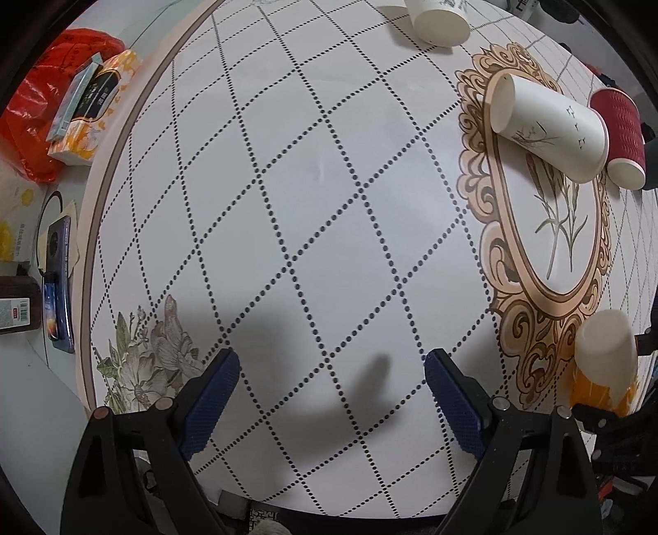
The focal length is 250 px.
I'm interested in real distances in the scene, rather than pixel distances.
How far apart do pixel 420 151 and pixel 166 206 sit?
18.6cm

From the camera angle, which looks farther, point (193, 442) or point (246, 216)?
point (246, 216)

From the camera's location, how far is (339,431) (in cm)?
14.7

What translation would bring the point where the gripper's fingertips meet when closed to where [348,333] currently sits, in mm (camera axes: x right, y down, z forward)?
(10, -2, 17)

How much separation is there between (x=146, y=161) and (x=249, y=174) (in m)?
0.109

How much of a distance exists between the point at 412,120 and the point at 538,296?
15.7cm

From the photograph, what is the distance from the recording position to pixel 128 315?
0.511ft

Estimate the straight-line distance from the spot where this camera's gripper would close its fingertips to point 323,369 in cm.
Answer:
2.8

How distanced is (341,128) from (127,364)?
25.4 cm

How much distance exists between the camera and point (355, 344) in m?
0.147

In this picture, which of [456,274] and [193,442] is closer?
[193,442]

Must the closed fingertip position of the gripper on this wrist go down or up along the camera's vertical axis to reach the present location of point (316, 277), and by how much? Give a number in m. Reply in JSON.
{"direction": "up", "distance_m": 0.035}

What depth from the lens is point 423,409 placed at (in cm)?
14.4

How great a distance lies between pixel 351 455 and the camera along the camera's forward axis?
0.480 feet

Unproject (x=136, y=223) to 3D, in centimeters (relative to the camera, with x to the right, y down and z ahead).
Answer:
(-15.7, -4.5, 15.6)

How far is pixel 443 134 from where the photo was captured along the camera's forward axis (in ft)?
0.473

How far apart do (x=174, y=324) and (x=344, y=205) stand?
0.467ft

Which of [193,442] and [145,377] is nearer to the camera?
[193,442]

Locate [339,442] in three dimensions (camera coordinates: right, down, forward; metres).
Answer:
(0.006, 0.112, 0.147)

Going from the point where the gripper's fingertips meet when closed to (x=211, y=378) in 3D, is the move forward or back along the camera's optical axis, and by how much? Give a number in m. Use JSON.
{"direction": "back", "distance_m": 0.047}

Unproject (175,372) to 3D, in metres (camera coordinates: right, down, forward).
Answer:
(-0.115, 0.070, 0.152)

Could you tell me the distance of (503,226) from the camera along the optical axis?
143mm

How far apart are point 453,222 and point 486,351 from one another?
0.089m

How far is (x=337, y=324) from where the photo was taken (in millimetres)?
148

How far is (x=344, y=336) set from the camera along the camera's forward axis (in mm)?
147
